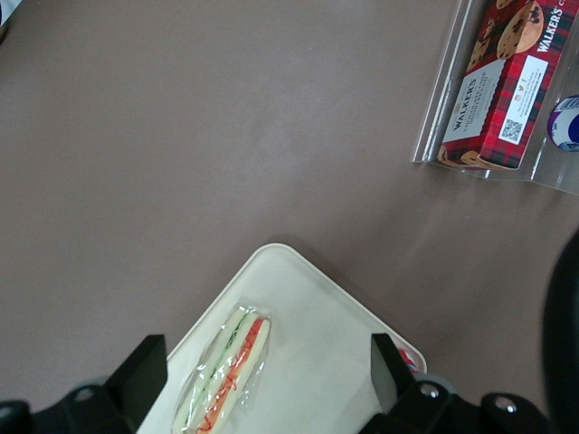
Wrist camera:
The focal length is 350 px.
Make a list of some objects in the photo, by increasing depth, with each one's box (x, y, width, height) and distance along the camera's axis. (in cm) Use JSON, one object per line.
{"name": "red plaid cookie box", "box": [438, 0, 141, 170], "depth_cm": 28.8}
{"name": "clear plastic tray", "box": [413, 0, 166, 194], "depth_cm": 40.0}
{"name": "wrapped sandwich", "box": [172, 305, 99, 129], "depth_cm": 40.7}
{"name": "white tray", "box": [138, 244, 288, 190], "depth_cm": 42.1}

